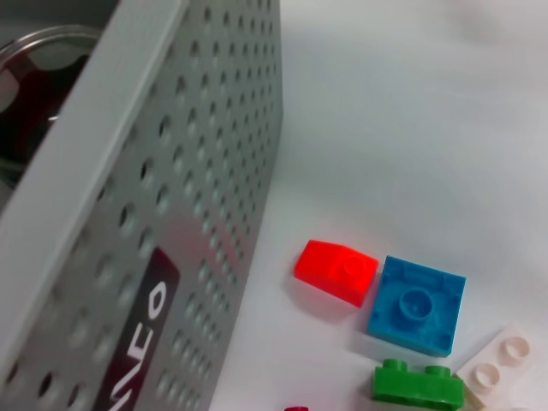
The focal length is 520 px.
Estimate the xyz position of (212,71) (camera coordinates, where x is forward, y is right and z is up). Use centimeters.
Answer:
(12.9, -1.4, 3.4)

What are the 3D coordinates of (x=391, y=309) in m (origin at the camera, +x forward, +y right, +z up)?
(0.209, 0.049, -0.040)

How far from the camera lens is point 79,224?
6.8cm

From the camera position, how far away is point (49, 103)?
0.25 m

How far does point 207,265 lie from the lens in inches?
5.99

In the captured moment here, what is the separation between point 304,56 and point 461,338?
164mm

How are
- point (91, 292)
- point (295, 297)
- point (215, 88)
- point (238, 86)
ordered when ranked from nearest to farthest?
point (91, 292)
point (215, 88)
point (238, 86)
point (295, 297)

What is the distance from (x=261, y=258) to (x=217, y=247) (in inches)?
2.83

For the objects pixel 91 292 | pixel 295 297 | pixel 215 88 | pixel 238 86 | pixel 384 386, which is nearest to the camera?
pixel 91 292

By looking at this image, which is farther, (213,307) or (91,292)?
(213,307)

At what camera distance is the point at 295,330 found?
8.53 inches

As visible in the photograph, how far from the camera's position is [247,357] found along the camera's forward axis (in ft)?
0.70

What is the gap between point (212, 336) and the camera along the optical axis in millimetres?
175

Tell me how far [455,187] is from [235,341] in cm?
12.1

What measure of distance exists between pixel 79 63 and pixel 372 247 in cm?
16.0

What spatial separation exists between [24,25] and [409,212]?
23.2cm

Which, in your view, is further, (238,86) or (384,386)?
(384,386)

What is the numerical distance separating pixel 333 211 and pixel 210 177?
10.9 centimetres

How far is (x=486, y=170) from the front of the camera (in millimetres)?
243

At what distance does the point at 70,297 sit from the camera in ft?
0.28

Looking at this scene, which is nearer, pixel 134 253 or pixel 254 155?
pixel 134 253

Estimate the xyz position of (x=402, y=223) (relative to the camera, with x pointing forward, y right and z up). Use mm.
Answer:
(234, 60, -6)

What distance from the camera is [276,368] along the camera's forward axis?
0.21m
